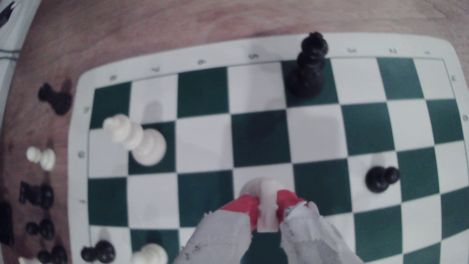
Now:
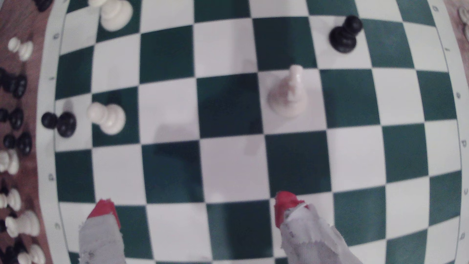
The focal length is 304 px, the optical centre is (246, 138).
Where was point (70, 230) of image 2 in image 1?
out of view
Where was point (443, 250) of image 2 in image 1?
out of view
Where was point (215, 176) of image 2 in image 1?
out of view
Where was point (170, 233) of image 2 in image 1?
out of view
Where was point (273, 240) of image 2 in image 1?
out of view
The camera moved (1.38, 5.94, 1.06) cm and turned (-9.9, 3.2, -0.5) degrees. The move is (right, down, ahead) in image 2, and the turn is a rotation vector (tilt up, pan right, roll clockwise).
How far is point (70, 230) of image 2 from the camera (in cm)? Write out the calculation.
In image 1: out of view, so can't triangulate
Estimated depth ≈ 16.7 cm
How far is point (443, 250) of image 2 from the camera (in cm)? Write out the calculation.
In image 1: out of view, so can't triangulate
Estimated depth ≈ 16.1 cm
